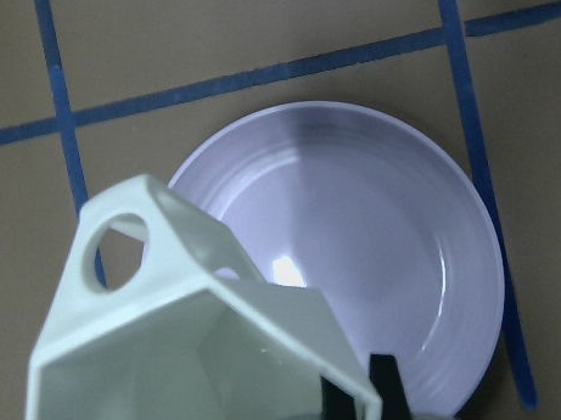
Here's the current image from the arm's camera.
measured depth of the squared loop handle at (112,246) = 35.6 centimeters.
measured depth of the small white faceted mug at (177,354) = 17.7 centimeters.
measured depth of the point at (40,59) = 35.2 centimeters.
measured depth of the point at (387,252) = 31.8 centimeters.
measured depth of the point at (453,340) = 30.9 centimeters.
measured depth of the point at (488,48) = 30.2 centimeters.
